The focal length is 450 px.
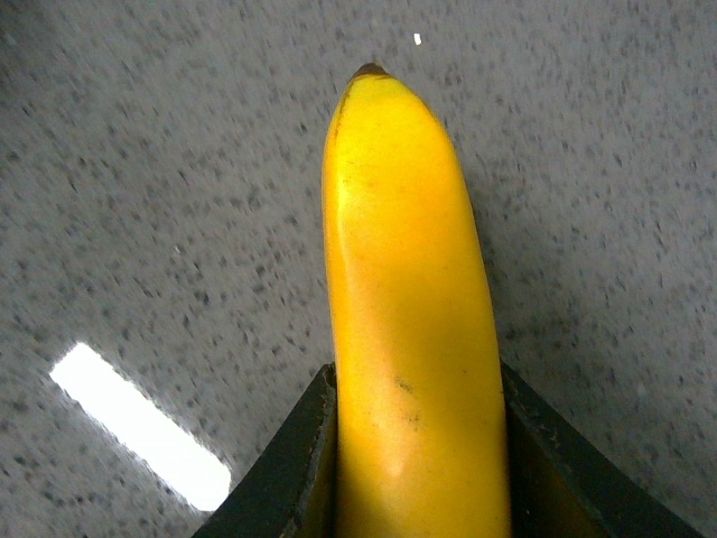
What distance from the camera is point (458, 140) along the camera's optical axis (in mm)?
140

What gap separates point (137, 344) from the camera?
0.119 metres

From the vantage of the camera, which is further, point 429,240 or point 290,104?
point 290,104

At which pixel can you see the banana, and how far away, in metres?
[409,303], 0.078 metres

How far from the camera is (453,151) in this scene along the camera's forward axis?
9.3 cm

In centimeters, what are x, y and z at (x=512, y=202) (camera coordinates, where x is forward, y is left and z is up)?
(13.6, -4.7, 2.2)

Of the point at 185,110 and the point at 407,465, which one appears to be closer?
the point at 407,465

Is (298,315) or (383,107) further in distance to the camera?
(298,315)

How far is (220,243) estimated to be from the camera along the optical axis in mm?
127

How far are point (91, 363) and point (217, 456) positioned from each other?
4.2cm

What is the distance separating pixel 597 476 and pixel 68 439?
0.119m

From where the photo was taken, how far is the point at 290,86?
14.0 cm

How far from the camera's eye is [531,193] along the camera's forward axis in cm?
13.7

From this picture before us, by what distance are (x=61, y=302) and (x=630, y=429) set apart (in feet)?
0.525

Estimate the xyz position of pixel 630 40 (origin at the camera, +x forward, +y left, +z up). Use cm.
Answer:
(15.3, -9.4, 8.1)

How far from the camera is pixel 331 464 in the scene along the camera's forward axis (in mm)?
77

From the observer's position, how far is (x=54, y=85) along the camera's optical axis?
0.442ft
